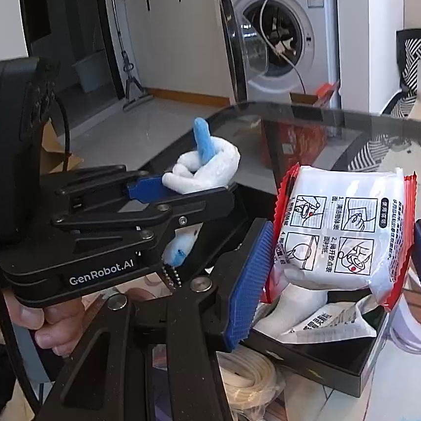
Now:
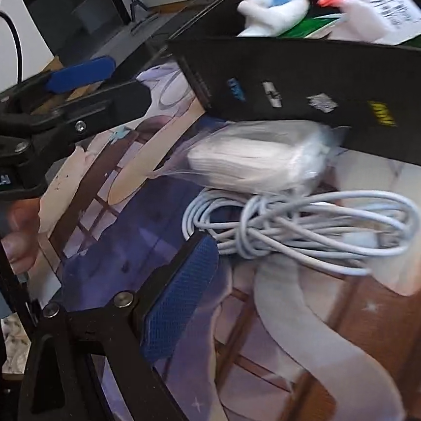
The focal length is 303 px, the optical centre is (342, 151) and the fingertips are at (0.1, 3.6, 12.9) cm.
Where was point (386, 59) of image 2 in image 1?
[310, 360]
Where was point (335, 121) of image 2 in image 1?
[282, 363]
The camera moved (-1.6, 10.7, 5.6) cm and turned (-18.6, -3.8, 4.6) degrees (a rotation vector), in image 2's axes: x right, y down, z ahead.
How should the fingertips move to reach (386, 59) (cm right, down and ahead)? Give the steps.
In image 1: (310, 360)
Lens distortion: too large to triangulate
Depth ≈ 11.8 cm
Right of the camera ≈ 1.8 cm
Down from the camera ≈ -3.8 cm
Offset = (right, down, depth) − fingertips = (1.8, -3.8, 11.8) − (0.1, 3.6, 12.9) = (1.7, -7.4, -1.1) cm
Would the fingertips close on that exact spot? no
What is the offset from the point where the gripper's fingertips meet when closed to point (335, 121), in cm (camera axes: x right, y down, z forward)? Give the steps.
In image 1: (282, 363)
Lens distortion: too large to triangulate
Depth ≈ 16.3 cm
Right of the camera = (x − centre x) × depth / focal length = (335 − 342) × 16.3 / 303 = -0.4 cm
Down from the camera = (y − centre y) × depth / focal length = (121 − 151) × 16.3 / 303 = -1.6 cm
Offset = (right, down, depth) − fingertips = (-0.4, -1.6, 16.3) − (0.1, 3.6, 12.9) = (-0.5, -5.2, 3.4) cm
Would the fingertips close on that exact spot? no
